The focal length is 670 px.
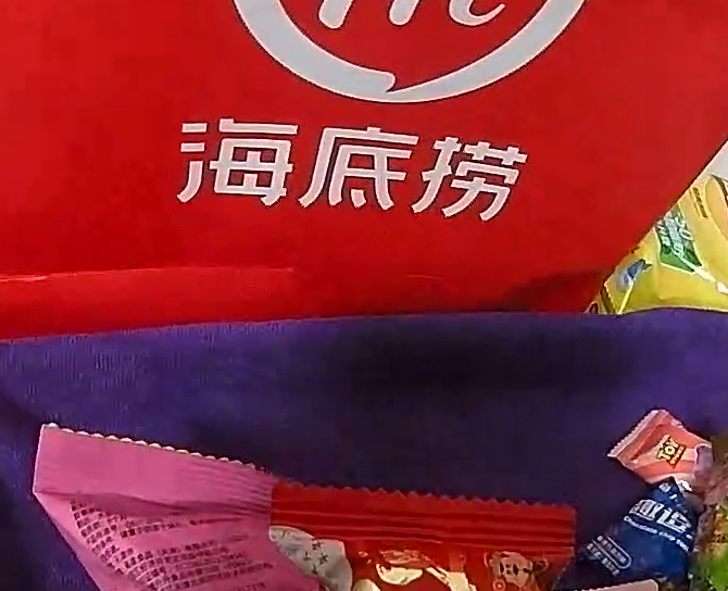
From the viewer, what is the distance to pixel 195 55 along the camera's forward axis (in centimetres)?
14.5

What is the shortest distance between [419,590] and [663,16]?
150 millimetres

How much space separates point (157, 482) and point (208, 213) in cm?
7.8

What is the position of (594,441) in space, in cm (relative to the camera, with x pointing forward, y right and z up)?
(24.6, 9.0, -5.6)

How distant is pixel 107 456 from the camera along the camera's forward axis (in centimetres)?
13.4

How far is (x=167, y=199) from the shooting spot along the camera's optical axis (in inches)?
6.91

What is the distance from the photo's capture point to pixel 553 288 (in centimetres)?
23.3

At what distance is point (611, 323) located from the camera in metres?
0.249

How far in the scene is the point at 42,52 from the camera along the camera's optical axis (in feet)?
0.431

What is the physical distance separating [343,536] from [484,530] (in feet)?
0.078

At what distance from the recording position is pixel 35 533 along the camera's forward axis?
16.5cm

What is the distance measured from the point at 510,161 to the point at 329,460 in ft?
0.359

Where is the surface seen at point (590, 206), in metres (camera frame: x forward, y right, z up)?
(0.206, 0.071, 0.030)

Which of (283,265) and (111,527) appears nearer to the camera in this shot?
(111,527)

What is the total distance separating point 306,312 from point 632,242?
0.115m

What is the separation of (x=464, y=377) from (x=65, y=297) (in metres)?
0.138

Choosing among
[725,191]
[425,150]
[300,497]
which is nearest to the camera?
[300,497]

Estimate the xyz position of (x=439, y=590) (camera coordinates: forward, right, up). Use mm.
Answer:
(94, 11, -45)

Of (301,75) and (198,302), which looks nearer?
(301,75)

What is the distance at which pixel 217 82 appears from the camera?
0.497 feet

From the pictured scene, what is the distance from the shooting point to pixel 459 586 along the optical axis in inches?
3.76

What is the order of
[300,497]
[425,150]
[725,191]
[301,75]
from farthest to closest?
[725,191]
[425,150]
[301,75]
[300,497]

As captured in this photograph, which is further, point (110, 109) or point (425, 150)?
point (425, 150)
